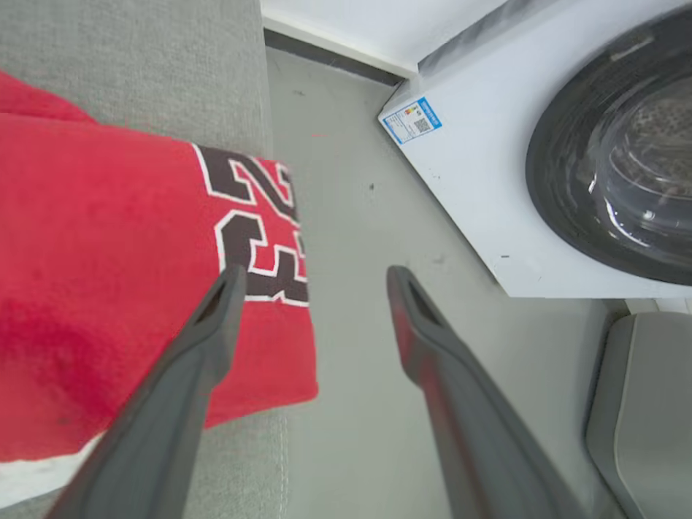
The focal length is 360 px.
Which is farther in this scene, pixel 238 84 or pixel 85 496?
pixel 238 84

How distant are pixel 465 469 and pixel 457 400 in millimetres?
12

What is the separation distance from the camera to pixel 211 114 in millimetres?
171

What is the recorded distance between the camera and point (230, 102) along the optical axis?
0.587ft

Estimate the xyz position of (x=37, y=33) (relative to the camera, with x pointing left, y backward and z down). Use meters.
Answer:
(0.122, -0.123, -0.090)

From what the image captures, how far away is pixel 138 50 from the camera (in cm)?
15.0

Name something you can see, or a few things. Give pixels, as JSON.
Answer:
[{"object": "white washing machine", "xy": [574, 157]}, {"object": "grey seat", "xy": [663, 420]}, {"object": "garment", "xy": [27, 274]}]

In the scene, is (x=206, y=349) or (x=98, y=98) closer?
(x=206, y=349)

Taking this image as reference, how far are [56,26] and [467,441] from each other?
199mm

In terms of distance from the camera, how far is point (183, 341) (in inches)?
3.00

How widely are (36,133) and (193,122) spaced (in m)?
0.07

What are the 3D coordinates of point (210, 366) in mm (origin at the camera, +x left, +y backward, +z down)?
(30, -77, 23)

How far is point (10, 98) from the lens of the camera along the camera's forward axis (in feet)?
0.36

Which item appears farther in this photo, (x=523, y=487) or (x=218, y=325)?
(x=218, y=325)

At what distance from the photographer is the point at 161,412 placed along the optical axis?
0.06 metres

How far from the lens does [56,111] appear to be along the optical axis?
119 mm

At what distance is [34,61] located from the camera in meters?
0.12

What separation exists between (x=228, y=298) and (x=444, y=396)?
0.06m
